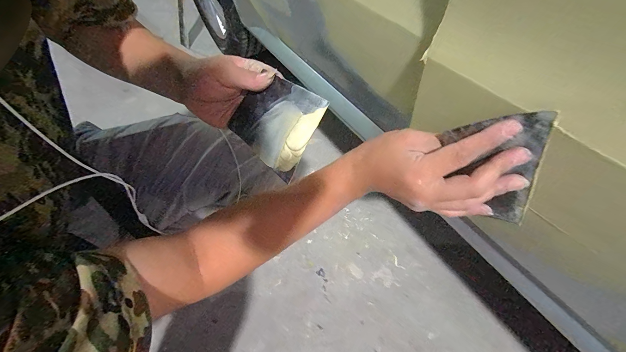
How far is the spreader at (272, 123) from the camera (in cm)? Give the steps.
Edge pixels: (302, 87), (262, 162)
Real size ≈ 7.9 cm
Size in pixels = √((302 - 262)² + (162 - 87)²) = 85 px
Focal length ≈ 270 px
Depth = focal length · real size / size in pixels = 270 · 7.9 / 85 = 25.1 cm
